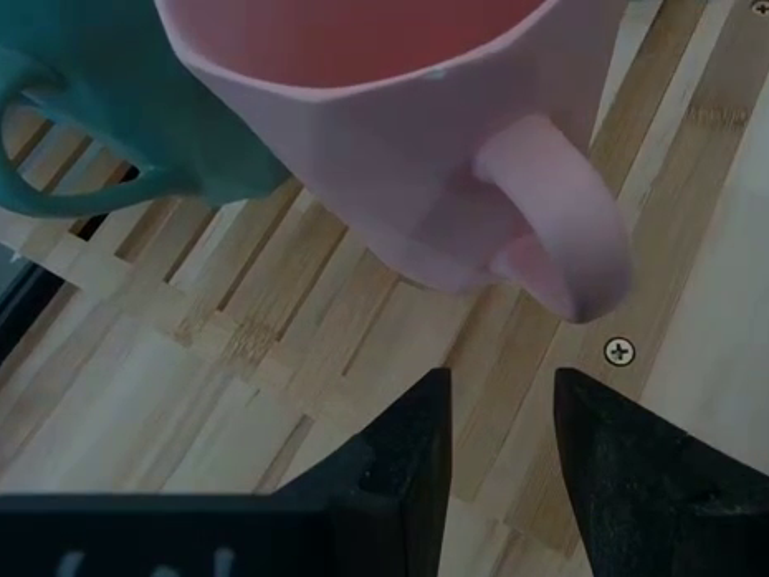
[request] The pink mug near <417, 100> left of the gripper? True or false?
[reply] True
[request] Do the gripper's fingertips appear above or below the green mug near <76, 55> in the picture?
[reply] Below
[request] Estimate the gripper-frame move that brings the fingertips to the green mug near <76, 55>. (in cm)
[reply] Left 10.1 centimetres / up 6.8 centimetres / forward 4.1 centimetres
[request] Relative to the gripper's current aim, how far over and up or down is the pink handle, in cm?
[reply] Right 0.5 centimetres / up 4.2 centimetres
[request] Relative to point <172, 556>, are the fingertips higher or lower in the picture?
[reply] Higher
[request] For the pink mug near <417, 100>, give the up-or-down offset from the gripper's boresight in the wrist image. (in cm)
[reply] Up 5.6 centimetres
